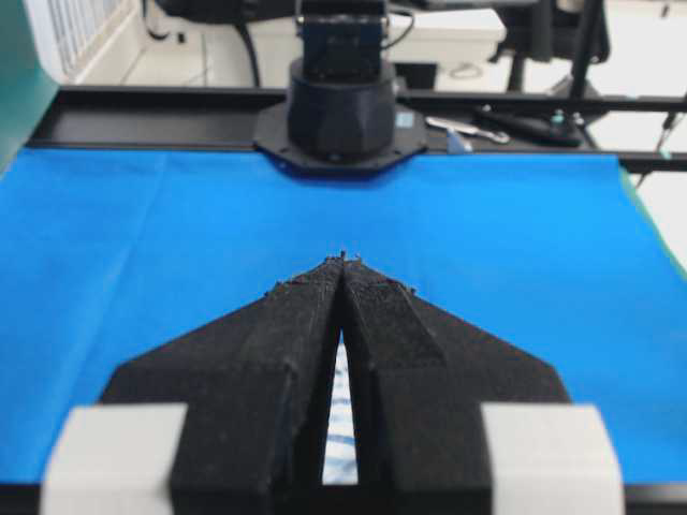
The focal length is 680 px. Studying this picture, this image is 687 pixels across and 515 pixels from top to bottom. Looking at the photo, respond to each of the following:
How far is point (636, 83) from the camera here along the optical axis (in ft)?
8.741

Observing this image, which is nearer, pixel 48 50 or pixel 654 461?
pixel 654 461

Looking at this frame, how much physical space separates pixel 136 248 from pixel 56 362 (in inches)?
22.14

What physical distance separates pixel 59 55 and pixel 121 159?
186.4 cm

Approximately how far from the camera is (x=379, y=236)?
0.663 m

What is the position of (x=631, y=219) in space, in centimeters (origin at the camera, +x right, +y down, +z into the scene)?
(30.5, -3.4, 69.3)

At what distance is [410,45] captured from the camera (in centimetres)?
144.7

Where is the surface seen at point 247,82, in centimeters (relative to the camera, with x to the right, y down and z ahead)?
(-19.2, -39.0, 155.6)

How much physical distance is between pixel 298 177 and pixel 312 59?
0.434ft

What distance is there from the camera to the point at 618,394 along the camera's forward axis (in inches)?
3.70

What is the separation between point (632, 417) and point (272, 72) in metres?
1.487

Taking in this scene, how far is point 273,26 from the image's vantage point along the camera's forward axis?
1.443m

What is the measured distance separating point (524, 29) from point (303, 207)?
1.428 m

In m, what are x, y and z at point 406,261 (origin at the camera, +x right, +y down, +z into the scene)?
(0.069, 0.008, 0.631)

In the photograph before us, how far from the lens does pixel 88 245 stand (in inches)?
25.39

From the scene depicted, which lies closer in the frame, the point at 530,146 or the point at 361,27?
the point at 361,27

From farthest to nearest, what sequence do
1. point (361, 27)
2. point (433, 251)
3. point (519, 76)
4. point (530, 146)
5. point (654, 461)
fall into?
point (519, 76) → point (530, 146) → point (361, 27) → point (433, 251) → point (654, 461)

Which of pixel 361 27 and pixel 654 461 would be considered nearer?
pixel 654 461

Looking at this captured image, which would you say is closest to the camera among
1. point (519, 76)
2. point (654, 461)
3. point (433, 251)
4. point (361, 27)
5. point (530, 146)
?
point (654, 461)

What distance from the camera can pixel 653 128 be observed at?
3.052 feet

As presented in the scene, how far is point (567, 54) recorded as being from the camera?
201.9 cm

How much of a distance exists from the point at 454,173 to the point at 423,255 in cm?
16.8

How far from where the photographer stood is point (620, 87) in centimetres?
262.6
